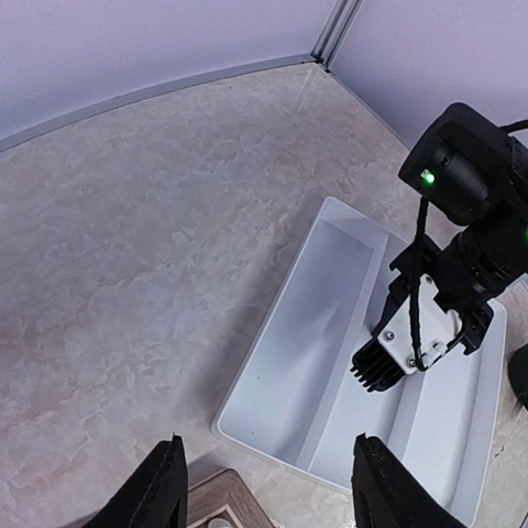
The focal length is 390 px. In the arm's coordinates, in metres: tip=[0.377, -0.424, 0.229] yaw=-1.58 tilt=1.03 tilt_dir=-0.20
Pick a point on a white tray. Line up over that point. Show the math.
White tray: at (296, 407)
Where the gripper would land: (186, 468)
Offset right in the image ≈ 0.092 m
Offset up in the image ≈ 0.055 m
Image right, in the arm's axes = (cos(yaw), sin(yaw)) = (cos(-1.58), sin(-1.58)) = (-0.009, -1.000)
Image up, in the arm's axes = (-sin(yaw), cos(yaw)) = (1.000, -0.009)
Move = offset right × image right + offset up × image up = 0.092 × (-0.009, -1.000) + 0.055 × (1.000, -0.009) = (0.054, -0.092) m
New position = tip + move = (0.377, -0.424) + (0.054, -0.092) = (0.431, -0.516) m
Length of the move = √(0.054² + (-0.092)²) = 0.107 m
Lined up already (within 0.02 m)? 0.107 ≥ 0.02, so no
